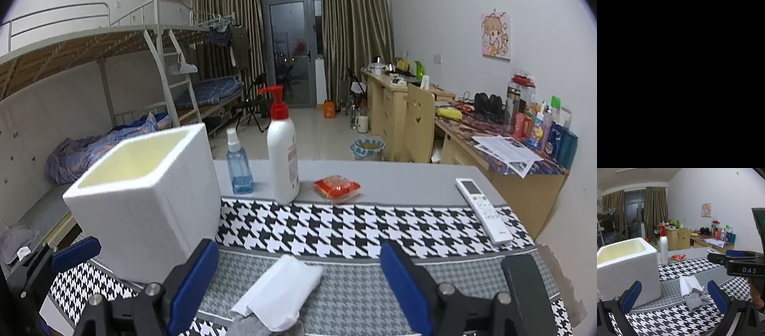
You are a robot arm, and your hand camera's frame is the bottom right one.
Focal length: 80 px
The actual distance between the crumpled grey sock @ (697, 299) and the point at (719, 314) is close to 9.1 cm.
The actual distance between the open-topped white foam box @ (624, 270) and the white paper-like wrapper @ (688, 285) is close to 19.6 cm.
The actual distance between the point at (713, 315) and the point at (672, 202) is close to 360.9 cm.
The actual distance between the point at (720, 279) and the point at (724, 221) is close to 119.7 cm.
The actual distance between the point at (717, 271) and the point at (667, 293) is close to 27.1 cm.
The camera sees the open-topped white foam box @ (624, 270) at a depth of 12.3 cm.
